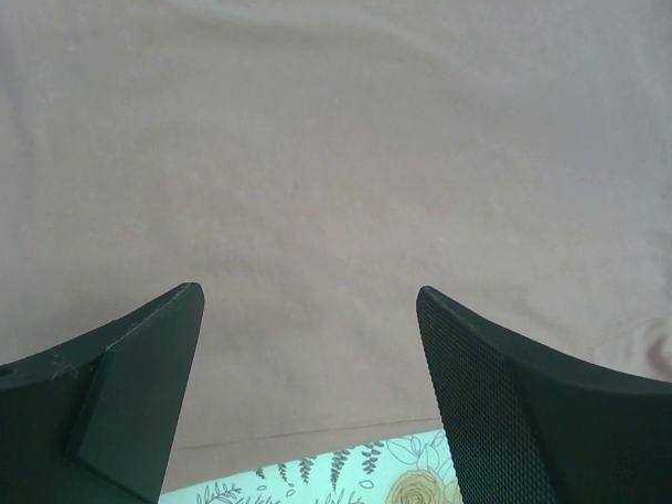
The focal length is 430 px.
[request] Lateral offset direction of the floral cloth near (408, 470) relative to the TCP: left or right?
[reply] Should be right.
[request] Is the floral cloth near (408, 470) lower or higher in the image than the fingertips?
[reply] The floral cloth near (408, 470) is lower in the image.
